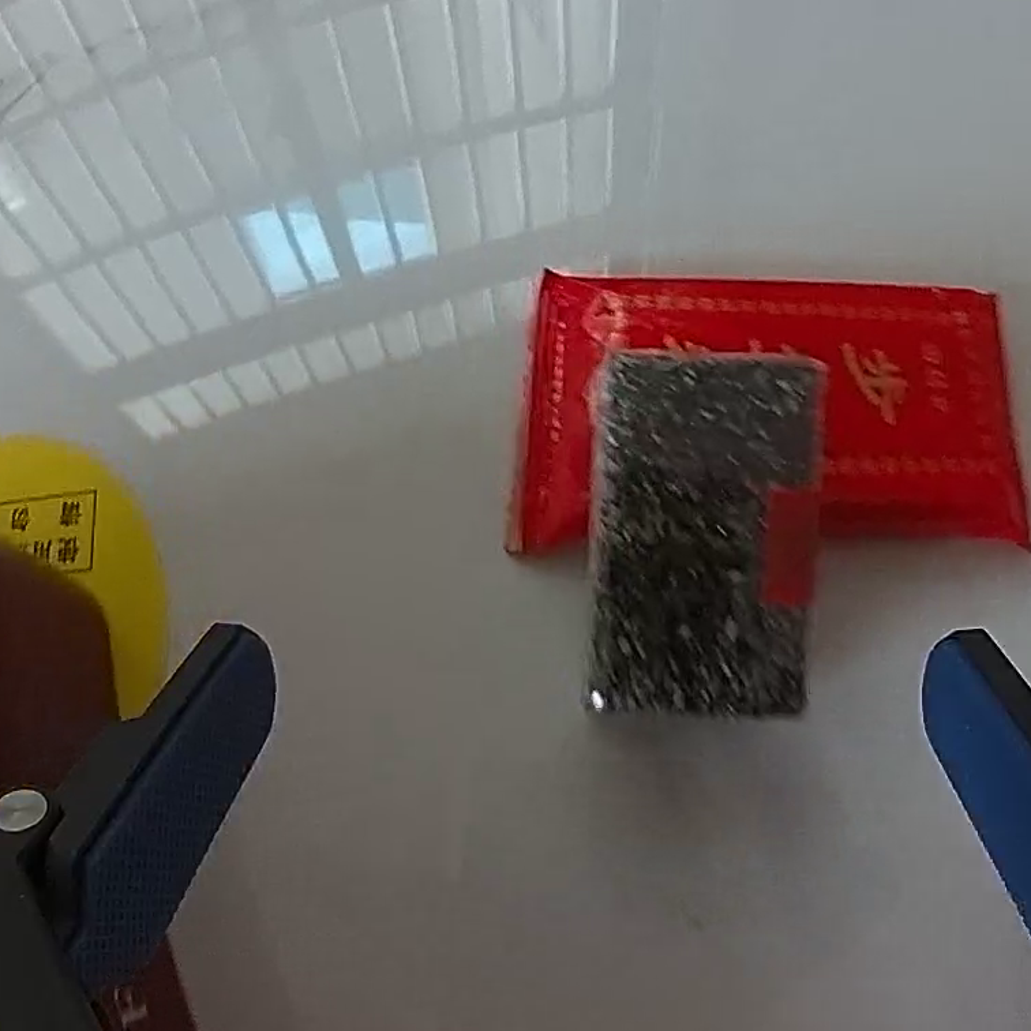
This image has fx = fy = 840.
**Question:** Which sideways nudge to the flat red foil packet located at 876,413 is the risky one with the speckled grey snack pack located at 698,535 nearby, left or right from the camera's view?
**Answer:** Left

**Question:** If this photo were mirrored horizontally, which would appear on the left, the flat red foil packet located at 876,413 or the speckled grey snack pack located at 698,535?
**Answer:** The flat red foil packet

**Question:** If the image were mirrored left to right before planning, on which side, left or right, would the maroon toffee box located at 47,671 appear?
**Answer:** Right

